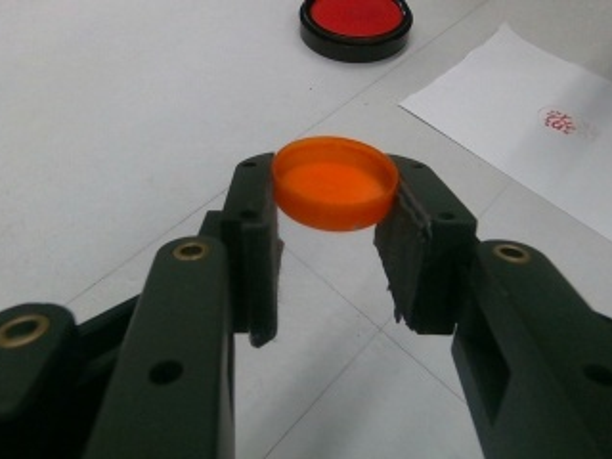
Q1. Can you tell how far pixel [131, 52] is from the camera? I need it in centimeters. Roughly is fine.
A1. 25 centimeters.

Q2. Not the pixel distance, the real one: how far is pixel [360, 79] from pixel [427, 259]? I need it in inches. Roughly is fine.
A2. 7 inches.

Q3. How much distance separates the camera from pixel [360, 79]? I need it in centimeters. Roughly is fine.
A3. 24 centimeters.

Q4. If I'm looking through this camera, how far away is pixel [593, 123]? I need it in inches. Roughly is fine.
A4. 9 inches.

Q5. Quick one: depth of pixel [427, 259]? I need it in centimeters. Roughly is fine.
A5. 8 centimeters.

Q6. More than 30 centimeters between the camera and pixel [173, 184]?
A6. No.

